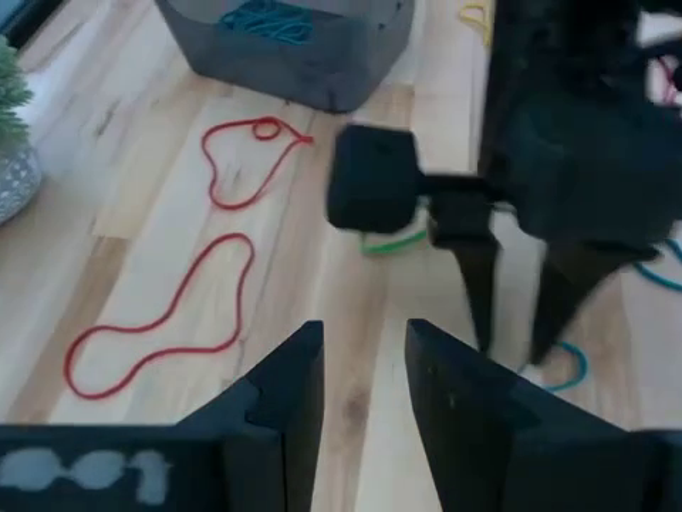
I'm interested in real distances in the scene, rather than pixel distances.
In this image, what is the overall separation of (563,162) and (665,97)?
262 millimetres

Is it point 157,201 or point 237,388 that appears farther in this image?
point 157,201

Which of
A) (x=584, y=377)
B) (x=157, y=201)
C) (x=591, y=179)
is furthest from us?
(x=157, y=201)

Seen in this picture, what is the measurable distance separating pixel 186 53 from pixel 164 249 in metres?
0.196

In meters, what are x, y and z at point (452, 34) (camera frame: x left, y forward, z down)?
(-0.098, 0.408, -0.194)

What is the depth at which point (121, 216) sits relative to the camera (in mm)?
326

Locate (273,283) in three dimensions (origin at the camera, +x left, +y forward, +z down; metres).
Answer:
(0.042, 0.287, 0.017)

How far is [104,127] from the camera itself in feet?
1.252

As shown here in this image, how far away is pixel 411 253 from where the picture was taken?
291 mm

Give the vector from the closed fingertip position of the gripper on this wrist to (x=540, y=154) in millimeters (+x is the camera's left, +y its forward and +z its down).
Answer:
(-67, 62, -58)

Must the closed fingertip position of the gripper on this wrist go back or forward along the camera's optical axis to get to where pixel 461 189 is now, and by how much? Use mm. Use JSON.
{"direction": "forward", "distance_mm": 105}

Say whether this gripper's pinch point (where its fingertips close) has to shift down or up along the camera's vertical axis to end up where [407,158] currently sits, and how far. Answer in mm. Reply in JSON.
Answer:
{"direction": "up", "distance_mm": 64}

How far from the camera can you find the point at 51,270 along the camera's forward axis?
30.6 cm

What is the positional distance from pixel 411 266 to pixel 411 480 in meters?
0.120

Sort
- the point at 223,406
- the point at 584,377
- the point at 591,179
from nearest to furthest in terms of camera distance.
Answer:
the point at 223,406 → the point at 591,179 → the point at 584,377

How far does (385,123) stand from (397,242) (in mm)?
111

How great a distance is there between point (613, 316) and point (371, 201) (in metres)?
0.161

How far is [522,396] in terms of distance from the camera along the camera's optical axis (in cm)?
6.9

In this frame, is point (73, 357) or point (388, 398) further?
point (73, 357)

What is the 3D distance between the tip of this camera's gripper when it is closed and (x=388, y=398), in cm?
14.6

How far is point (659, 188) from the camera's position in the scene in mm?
157

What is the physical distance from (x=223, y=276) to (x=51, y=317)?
0.370ft

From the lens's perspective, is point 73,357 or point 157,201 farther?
point 157,201

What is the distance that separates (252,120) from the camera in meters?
0.367

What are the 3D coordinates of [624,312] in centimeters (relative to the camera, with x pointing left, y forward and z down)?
(-15.8, 25.9, 3.1)

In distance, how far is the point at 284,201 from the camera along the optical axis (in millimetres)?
322

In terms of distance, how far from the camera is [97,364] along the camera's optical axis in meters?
0.266
